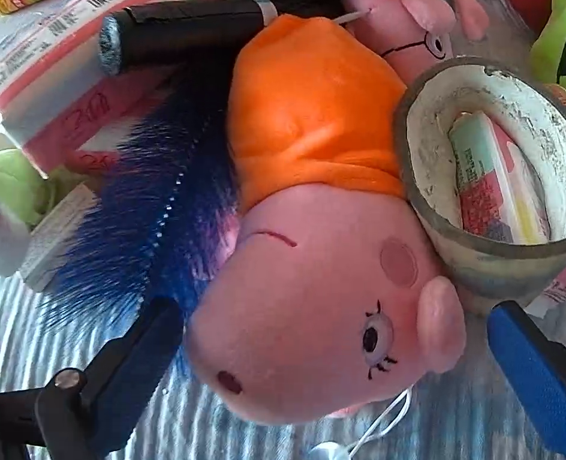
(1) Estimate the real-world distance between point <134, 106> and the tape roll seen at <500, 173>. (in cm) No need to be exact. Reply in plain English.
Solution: Roughly 19cm in a straight line.
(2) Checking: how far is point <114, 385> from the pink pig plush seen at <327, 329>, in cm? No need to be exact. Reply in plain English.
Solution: About 6cm, straight-line.
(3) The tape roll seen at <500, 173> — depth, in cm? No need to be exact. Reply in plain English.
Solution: It's roughly 14cm from the lens.
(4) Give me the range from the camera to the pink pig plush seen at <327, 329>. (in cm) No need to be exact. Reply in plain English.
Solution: The camera is 10cm from the pink pig plush seen at <327, 329>.
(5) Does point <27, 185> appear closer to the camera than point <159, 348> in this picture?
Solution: No.
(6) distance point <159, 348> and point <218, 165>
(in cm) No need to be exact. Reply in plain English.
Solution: About 8cm apart.
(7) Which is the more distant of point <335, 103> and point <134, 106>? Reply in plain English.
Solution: Point <134, 106> sits farther back.
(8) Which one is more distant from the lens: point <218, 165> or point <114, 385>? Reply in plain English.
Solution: That's point <218, 165>.
